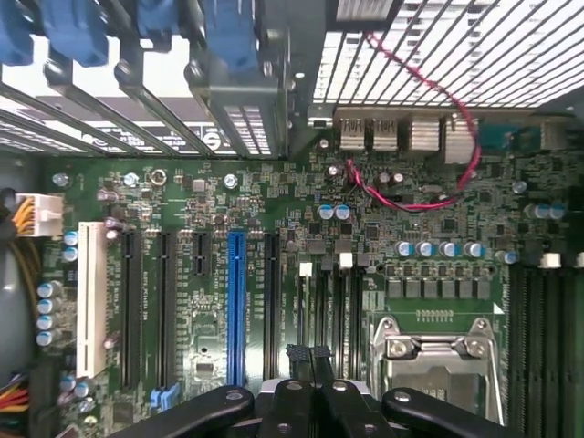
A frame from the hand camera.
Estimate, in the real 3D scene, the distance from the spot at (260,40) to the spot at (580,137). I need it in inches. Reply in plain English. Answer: The spot at (580,137) lies at a distance from the spot at (260,40) of about 8.6 in.
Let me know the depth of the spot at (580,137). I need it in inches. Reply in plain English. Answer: From the look of it, the spot at (580,137) is 8.5 in from the camera.
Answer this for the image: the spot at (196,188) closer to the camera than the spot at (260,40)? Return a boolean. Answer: false
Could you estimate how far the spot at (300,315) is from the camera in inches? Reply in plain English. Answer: From the viewpoint of this photo, the spot at (300,315) is 8.3 in away.
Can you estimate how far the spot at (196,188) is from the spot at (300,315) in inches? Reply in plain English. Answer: The spot at (300,315) and the spot at (196,188) sit about 3.8 in from each other.
